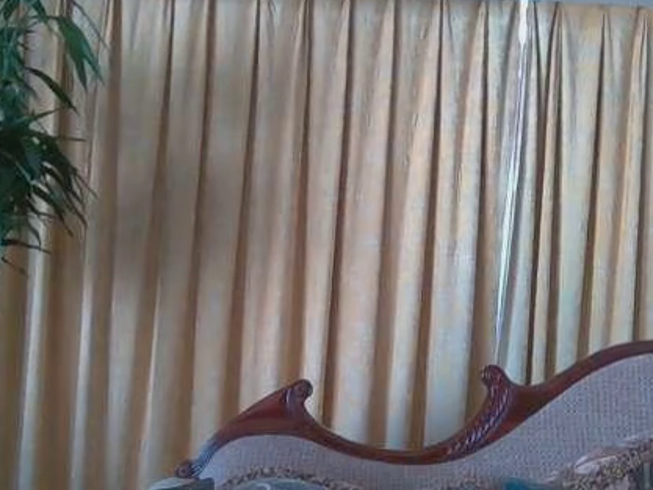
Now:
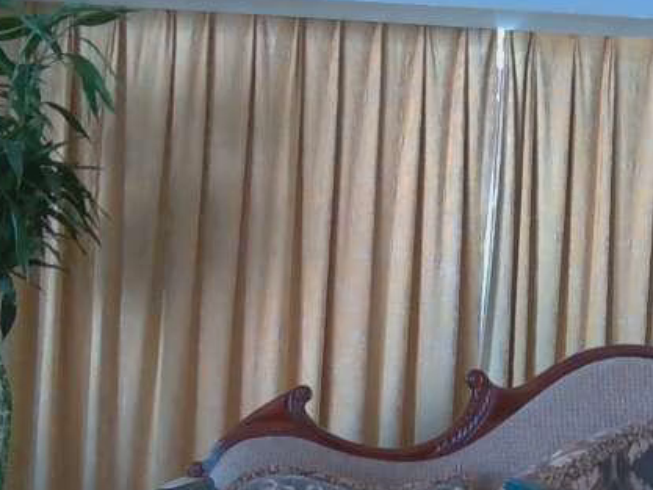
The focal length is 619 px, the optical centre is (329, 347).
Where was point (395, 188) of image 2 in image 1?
[407, 170]
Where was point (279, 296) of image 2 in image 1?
[281, 284]
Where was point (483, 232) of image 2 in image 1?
[501, 218]
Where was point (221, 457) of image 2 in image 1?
[212, 457]
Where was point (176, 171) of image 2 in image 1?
[172, 149]
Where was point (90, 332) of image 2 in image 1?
[79, 320]
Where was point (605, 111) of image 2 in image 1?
[635, 89]
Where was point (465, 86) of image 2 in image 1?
[485, 61]
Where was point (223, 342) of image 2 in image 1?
[220, 332]
